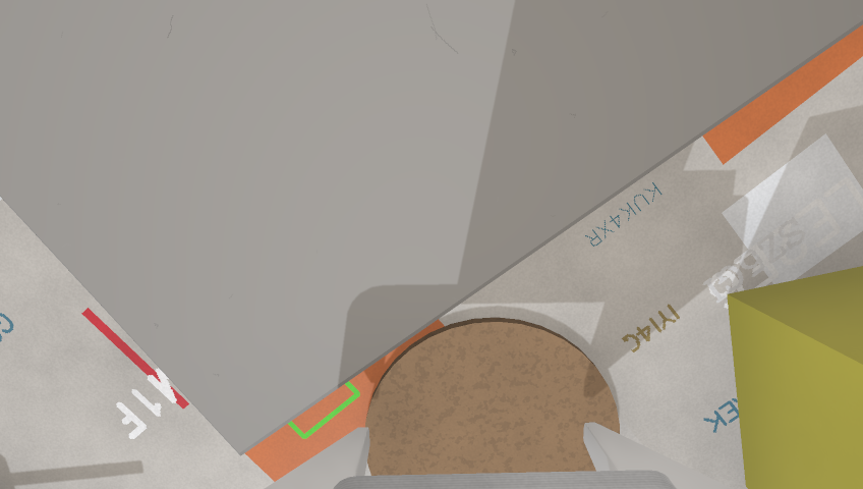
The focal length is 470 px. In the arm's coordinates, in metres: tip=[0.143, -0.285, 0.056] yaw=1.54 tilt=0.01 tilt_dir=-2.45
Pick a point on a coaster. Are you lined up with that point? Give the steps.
Coaster: at (487, 402)
Where the gripper would land: (473, 415)
Offset right in the picture ≈ 0.005 m
Offset up in the picture ≈ 0.005 m
Picture right, in the arm's axes = (cos(yaw), sin(yaw)) = (cos(1.54), sin(1.54)) = (0.031, 1.000)
Picture up, in the arm's axes = (-sin(yaw), cos(yaw)) = (-1.000, 0.031)
Move = offset right * picture right + offset up * picture up = 0.005 * (0.031, 1.000) + 0.005 * (-1.000, 0.031) = (-0.005, 0.005) m
Goal = tip + move = (0.143, -0.285) + (-0.005, 0.005) = (0.138, -0.280) m
Length of the move = sqrt((-0.005)^2 + 0.005^2) = 0.007 m
Lined up (within 0.02 m)? 0.007 < 0.02, so yes
